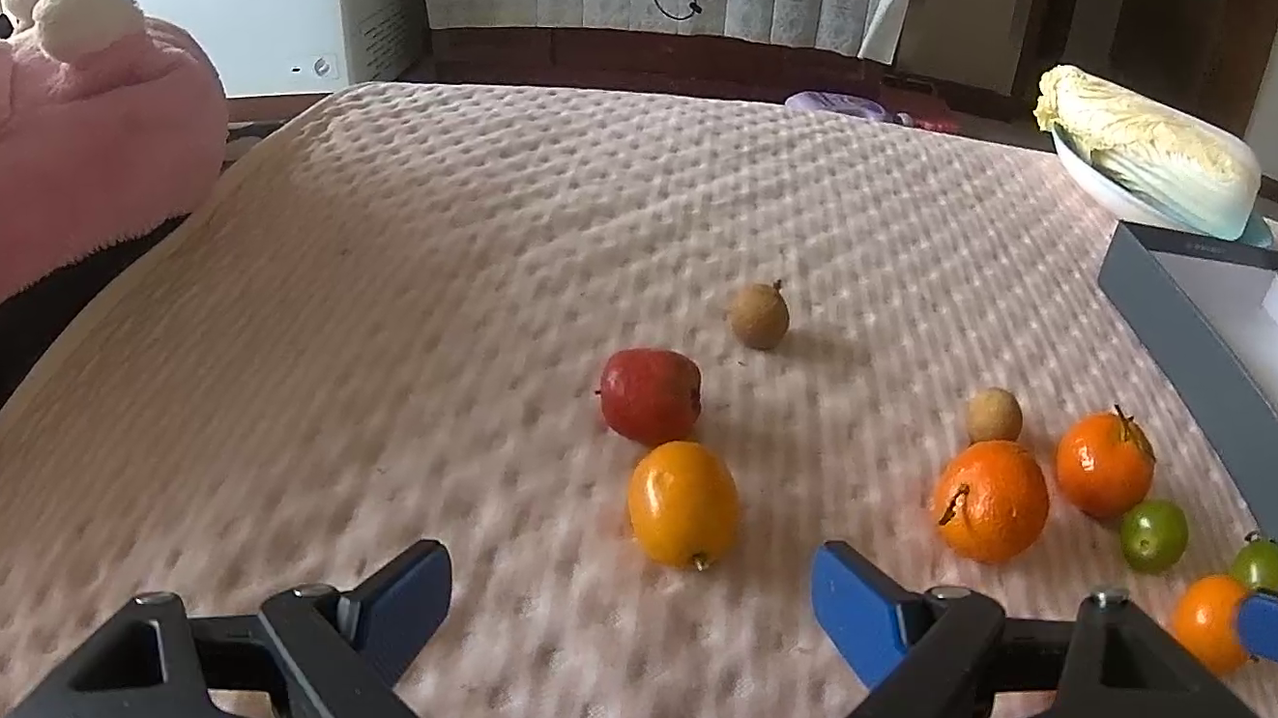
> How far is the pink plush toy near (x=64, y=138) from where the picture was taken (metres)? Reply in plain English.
From the lens, the pink plush toy near (x=64, y=138) is about 0.250 m away.
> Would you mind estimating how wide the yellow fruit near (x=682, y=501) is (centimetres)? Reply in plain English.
In reality, the yellow fruit near (x=682, y=501) is 3.2 cm wide.
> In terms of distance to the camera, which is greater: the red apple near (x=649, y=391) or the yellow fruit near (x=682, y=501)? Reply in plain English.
Of the red apple near (x=649, y=391) and the yellow fruit near (x=682, y=501), the more remote from the camera is the red apple.
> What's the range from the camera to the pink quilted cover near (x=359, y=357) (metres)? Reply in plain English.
The pink quilted cover near (x=359, y=357) appears at a camera distance of 0.275 m.
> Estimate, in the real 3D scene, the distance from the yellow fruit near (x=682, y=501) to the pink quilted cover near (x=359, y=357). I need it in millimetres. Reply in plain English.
A straight line from the yellow fruit near (x=682, y=501) to the pink quilted cover near (x=359, y=357) would be 150 mm long.
